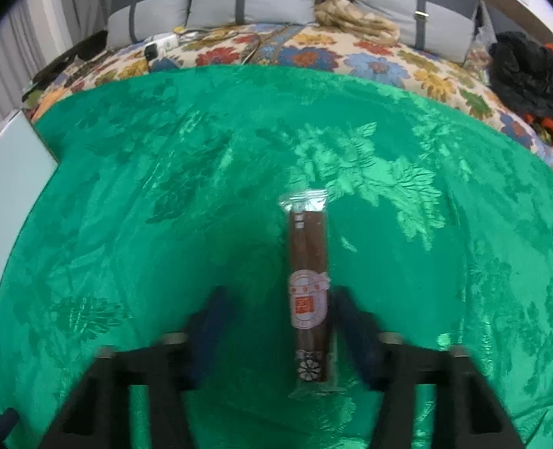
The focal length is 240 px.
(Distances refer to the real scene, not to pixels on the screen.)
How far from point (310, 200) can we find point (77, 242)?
0.596ft

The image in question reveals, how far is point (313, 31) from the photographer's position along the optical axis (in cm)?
62.6

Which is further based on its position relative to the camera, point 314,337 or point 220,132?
point 220,132

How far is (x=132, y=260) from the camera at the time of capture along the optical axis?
13.4 cm

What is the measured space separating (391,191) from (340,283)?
79mm

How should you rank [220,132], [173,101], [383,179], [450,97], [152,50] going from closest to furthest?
[383,179] < [220,132] < [173,101] < [450,97] < [152,50]

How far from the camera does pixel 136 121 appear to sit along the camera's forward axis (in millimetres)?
220

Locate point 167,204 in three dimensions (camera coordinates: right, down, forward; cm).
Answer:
(-7.6, -1.4, 15.5)

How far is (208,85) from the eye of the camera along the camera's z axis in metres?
0.25

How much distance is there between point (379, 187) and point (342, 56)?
520mm

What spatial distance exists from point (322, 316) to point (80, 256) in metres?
0.17

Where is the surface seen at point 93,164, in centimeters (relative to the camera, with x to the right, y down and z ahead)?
(-19.0, -6.4, 19.0)

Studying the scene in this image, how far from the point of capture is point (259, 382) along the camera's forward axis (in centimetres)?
9.9

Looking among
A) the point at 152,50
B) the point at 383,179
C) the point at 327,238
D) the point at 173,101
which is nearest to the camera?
the point at 327,238

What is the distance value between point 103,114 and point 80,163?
0.10 metres

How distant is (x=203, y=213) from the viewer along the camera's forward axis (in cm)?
15.0

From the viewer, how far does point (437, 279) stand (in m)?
0.12

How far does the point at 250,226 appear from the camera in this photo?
0.473 ft

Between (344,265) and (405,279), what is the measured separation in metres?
0.04

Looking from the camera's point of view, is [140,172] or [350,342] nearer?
[350,342]

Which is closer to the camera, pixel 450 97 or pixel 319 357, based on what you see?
pixel 319 357

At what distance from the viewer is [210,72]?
0.876ft

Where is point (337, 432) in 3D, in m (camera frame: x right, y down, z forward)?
(0.030, 0.103, 0.082)
